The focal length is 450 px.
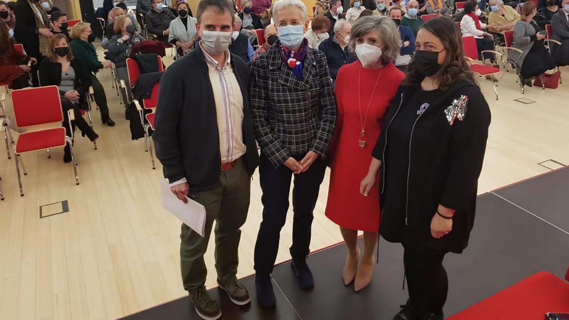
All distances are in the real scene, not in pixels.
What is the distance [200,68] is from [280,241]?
1.74 metres

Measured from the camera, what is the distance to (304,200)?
2.52m

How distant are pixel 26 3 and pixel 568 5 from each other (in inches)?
336

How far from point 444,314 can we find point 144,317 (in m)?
1.81

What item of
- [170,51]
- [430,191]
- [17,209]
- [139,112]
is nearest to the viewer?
[430,191]

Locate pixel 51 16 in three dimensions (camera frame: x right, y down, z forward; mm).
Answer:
(-3233, -1998, 6247)

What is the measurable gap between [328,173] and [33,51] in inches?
203

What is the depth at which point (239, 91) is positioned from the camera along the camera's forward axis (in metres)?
2.24

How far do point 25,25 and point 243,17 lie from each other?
4430 mm

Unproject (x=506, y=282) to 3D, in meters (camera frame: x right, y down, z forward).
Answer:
(1.46, 0.80, 2.90)

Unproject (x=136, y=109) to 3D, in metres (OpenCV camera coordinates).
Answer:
(-1.68, -0.57, 5.07)

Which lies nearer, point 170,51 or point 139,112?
point 139,112

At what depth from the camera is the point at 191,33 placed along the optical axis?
7.18 m

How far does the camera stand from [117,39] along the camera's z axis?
21.8 ft

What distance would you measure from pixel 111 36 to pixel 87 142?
2501mm

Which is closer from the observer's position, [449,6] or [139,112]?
[139,112]

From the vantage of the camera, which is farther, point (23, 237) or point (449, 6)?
point (449, 6)

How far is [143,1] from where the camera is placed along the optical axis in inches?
416

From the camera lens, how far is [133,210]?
4.04 meters

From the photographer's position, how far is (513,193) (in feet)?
13.3

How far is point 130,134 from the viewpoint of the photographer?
592cm

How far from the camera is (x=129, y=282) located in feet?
10.1

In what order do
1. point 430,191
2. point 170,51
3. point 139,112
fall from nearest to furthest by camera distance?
1. point 430,191
2. point 139,112
3. point 170,51
